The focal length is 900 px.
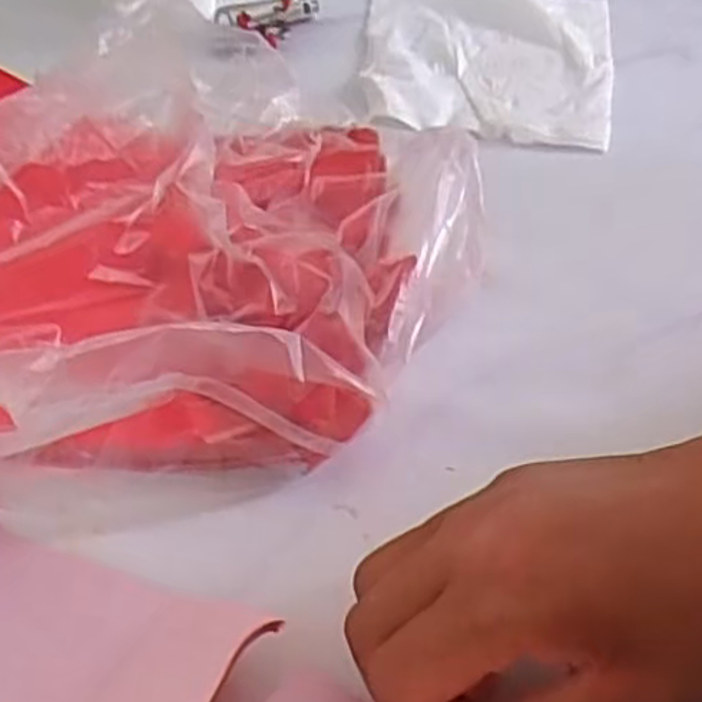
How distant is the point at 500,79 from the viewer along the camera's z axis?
19.59 inches

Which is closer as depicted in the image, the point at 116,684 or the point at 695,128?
the point at 116,684

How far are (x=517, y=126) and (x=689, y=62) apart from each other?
10.4 cm

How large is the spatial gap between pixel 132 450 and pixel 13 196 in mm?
96

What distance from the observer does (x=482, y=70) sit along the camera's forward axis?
0.505 metres

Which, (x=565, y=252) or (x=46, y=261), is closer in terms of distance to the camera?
(x=46, y=261)

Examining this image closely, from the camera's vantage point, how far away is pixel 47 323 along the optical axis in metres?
0.336

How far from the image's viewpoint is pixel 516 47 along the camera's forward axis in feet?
1.682

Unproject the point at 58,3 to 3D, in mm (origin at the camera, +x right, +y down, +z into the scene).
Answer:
(-173, -198, 578)

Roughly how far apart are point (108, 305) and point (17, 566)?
0.103 meters

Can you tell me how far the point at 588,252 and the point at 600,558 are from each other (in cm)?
22.5

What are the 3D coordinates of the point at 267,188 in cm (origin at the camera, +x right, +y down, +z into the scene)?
(-3.6, -6.5, 40.1)

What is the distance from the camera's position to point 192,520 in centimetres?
32.0

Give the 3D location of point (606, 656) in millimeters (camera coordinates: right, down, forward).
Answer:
(63, 75, 213)

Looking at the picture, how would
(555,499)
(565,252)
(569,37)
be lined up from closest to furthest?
(555,499) < (565,252) < (569,37)

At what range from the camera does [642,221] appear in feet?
1.390

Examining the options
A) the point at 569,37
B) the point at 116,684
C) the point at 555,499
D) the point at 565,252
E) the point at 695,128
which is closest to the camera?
the point at 555,499

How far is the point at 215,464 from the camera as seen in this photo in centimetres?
32.5

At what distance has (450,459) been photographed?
33.5cm

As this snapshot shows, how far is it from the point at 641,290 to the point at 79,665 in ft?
0.887

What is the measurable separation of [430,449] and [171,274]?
0.134 metres

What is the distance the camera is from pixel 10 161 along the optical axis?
32.7cm

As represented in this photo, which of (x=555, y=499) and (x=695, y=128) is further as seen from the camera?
(x=695, y=128)
